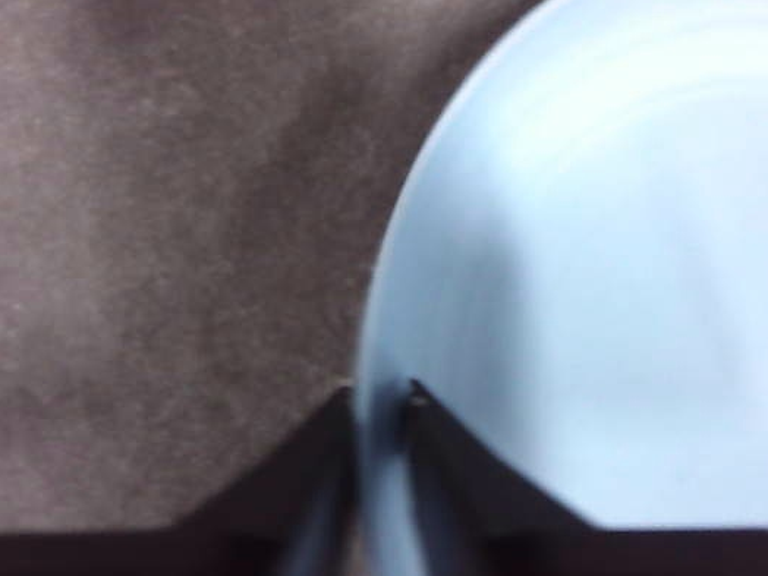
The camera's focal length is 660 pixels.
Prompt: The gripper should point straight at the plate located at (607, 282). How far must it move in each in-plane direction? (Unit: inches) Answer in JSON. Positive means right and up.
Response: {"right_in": 2.0, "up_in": 0.6}

